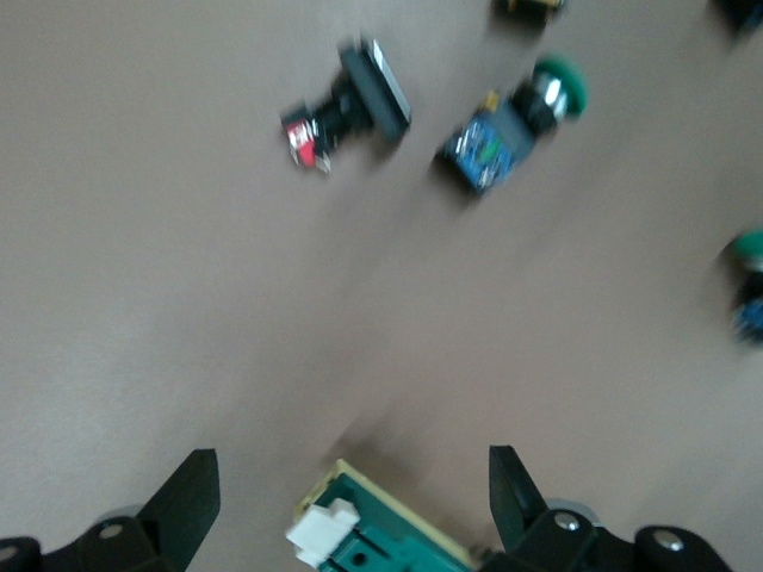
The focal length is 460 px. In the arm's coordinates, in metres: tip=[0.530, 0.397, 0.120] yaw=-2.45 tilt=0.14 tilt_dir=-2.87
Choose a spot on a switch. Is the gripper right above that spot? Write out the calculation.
Switch: at (382, 542)
Where the gripper would land: (339, 355)
Gap right in the picture: about 0.019 m
Gap up in the picture: about -0.096 m
Picture right, in the arm's axes = (cos(yaw), sin(yaw)) = (cos(-2.45), sin(-2.45)) = (-0.770, -0.638)
Picture up, in the arm's axes = (-sin(yaw), cos(yaw)) = (0.638, -0.770)
Move = gap right * picture right + gap up * picture up = 0.019 * (-0.770, -0.638) + (-0.096) * (0.638, -0.770) = (-0.076, 0.062) m
Target = tip + move = (0.530, 0.397) + (-0.076, 0.062) = (0.454, 0.459) m
Distance to move = sqrt((-0.076)^2 + 0.062^2) = 0.098 m
Lined up (within 0.02 m)? 0.098 >= 0.02, so no
